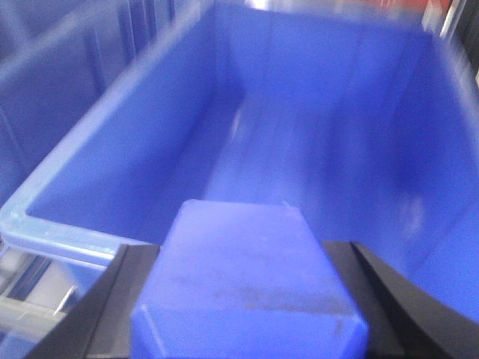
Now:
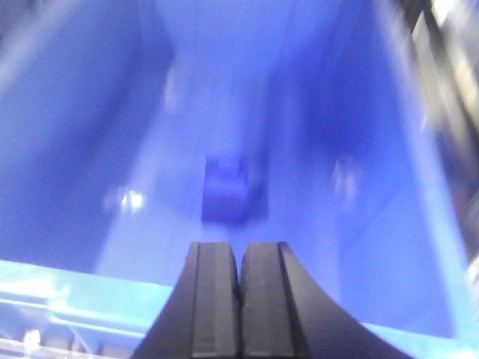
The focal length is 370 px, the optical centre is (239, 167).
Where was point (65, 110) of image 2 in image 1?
[154, 132]
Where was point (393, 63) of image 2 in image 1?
[458, 98]
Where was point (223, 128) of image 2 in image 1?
[286, 156]
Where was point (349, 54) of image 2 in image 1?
[413, 92]
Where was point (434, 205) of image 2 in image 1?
out of view
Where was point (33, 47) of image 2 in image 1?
[137, 78]
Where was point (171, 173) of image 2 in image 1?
[238, 194]
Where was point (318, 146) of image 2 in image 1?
[379, 177]
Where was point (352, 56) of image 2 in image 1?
[416, 93]
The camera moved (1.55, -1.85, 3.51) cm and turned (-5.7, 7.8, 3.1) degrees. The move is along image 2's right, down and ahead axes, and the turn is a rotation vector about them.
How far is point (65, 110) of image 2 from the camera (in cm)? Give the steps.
Same point in image 1: (154, 132)
Lens distortion: small
With the camera's turn undone = (154, 132) rotated by (5.7, -7.8, -3.1) degrees = (94, 98)
Parallax in x = 94 - 65 = 29 px
Pixels from centre = 94 - 239 = -145 px
Depth = (focal length * move right - pixels from centre * move ahead) / parallax = (370 * 1.55 - (-145) * 3.51) / 29 = (573.5 - (-508.95)) / 29 = 1082.45 / 29 = 37.3 cm
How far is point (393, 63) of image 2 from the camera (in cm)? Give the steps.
Same point in image 1: (458, 98)
Lens distortion: small
With the camera's turn undone = (458, 98) rotated by (5.7, -7.8, -3.1) degrees = (394, 55)
Parallax in y = 55 - 63 = -8 px, too small to triangulate
Depth by eye ~ 37.8 cm
